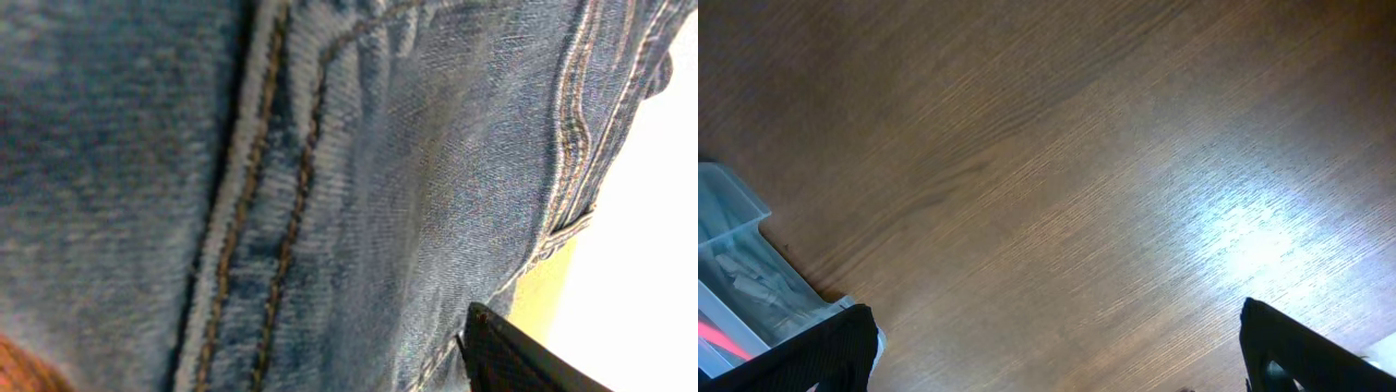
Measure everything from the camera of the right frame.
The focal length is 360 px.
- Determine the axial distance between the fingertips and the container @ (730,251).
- 20.0 centimeters.
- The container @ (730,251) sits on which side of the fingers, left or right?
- Left.
